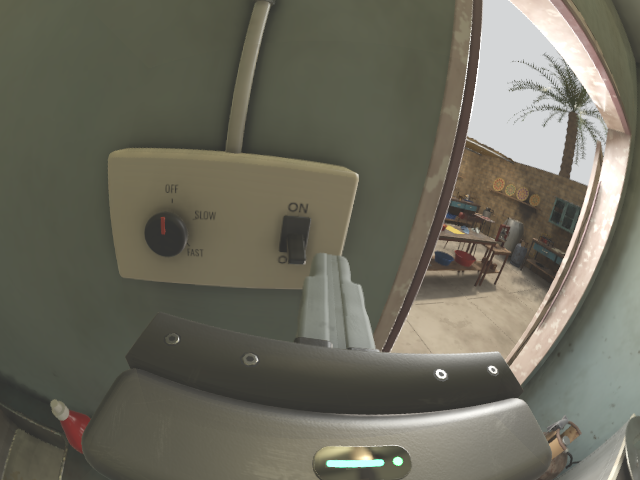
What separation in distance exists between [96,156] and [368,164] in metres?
0.281

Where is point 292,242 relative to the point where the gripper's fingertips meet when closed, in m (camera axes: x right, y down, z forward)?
(-0.027, -0.015, 0.053)

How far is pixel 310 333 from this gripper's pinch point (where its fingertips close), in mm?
70

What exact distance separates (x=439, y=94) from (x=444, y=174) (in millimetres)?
96

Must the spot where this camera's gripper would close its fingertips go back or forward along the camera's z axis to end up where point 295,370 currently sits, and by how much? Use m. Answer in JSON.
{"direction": "back", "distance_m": 0.098}

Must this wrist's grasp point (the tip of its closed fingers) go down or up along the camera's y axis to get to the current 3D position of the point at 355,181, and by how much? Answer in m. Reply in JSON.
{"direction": "up", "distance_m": 0.067}

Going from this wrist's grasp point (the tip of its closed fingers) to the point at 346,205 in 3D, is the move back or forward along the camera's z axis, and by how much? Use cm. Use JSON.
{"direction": "forward", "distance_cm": 6.6}

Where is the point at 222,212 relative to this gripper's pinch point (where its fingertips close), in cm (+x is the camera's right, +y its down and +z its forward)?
(-8.3, -4.0, 4.2)

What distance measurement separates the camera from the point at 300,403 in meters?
0.046

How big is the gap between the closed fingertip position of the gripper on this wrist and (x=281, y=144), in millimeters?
132

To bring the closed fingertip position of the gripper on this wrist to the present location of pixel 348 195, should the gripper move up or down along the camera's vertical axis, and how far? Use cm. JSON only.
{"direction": "up", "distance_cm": 5.5}

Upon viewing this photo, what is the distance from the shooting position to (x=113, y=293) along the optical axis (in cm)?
23.2

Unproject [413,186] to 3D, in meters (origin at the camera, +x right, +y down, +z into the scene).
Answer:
(0.107, -0.061, 0.272)

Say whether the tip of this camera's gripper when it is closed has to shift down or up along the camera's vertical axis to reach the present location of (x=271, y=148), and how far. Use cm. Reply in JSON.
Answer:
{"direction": "up", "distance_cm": 10.1}

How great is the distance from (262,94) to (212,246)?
0.141 metres

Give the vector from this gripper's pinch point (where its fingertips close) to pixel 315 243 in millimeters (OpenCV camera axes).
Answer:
(-9, -14, 74)

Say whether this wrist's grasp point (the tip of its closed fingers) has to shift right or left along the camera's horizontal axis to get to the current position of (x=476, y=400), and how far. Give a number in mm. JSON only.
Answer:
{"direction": "right", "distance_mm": 36}

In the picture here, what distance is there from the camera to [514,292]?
3.258m

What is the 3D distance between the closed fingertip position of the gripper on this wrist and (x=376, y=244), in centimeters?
15.3

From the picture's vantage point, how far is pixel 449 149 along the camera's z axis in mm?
261
